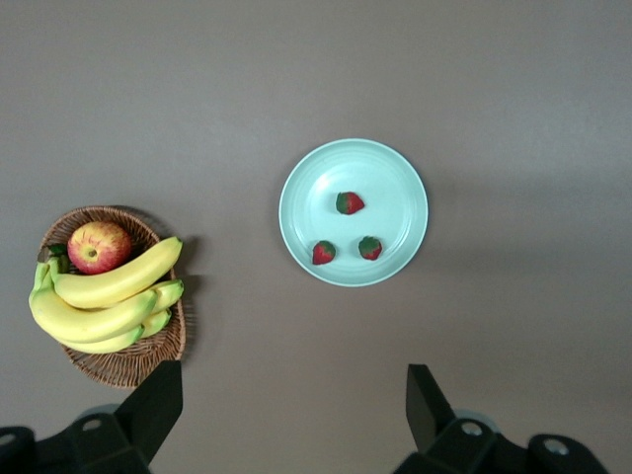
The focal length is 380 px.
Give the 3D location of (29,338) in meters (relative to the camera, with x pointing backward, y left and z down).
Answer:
(-0.611, 0.467, 0.156)

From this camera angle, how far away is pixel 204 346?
23.29 inches

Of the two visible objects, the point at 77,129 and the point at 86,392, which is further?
the point at 86,392

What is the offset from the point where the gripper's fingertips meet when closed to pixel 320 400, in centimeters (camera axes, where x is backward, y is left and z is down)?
(-43.0, -1.2, 18.6)

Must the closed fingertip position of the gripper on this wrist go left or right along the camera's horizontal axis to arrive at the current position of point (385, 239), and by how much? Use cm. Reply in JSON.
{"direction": "right", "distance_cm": 10.2}

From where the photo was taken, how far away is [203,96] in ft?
1.704

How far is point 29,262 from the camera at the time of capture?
58.5 centimetres

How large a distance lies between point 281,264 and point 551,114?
0.413 meters

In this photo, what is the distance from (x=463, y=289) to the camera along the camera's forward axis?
545 mm

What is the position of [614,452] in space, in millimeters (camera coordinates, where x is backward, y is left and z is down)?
(-575, -446, 319)

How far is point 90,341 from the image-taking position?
486 mm

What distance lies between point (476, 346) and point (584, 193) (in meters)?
0.256

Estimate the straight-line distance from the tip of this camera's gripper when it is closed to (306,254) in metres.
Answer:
0.377

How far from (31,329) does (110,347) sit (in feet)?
0.680

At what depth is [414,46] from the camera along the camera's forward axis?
0.490 meters

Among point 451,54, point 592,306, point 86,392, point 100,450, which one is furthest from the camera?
point 86,392

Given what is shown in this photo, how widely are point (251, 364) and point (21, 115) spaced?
0.493 m

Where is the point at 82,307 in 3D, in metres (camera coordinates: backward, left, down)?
(-0.498, 0.310, 0.087)

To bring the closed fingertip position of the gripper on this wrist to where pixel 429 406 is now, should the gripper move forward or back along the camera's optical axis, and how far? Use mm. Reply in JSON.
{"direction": "back", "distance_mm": 46}

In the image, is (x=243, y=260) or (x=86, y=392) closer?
(x=243, y=260)

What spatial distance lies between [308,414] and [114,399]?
0.322 m

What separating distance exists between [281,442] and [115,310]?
0.336 meters

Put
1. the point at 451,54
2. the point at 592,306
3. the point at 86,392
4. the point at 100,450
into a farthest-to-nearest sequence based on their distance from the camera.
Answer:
the point at 86,392
the point at 592,306
the point at 451,54
the point at 100,450

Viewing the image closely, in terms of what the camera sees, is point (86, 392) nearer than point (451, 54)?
No

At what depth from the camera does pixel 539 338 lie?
0.550m

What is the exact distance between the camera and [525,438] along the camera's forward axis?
58.1cm

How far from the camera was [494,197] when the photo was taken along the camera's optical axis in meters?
0.518
